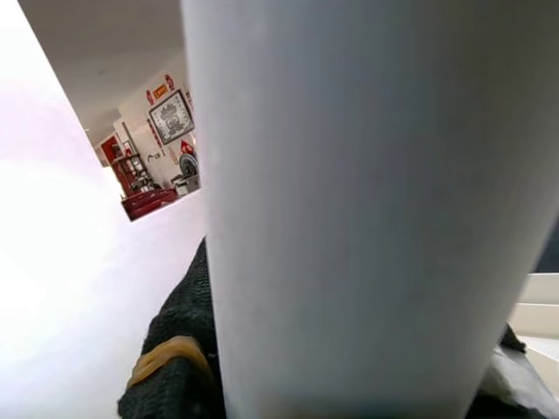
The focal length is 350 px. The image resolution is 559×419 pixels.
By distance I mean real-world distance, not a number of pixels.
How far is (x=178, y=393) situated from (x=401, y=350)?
1.58 inches

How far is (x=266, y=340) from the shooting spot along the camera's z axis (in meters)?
0.061

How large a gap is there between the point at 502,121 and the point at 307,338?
43 mm

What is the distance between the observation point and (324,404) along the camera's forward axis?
6.2cm

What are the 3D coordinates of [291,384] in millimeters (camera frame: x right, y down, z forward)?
(3, 32, 63)

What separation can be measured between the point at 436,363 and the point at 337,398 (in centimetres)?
1.9

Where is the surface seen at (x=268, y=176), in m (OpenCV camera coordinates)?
(-0.001, -0.004, 0.050)

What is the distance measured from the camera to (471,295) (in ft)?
0.187

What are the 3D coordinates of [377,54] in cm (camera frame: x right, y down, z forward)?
(1.3, -1.9, 4.3)

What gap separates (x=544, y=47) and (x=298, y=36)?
0.092ft

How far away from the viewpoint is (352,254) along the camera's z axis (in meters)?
0.052

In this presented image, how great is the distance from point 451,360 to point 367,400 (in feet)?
0.055

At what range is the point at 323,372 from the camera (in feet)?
0.200

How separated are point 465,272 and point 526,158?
2.0 cm

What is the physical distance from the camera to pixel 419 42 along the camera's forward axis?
0.042m

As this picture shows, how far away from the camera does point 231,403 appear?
69 millimetres

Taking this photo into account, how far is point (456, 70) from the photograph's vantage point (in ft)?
0.137

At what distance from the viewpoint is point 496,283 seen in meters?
0.057
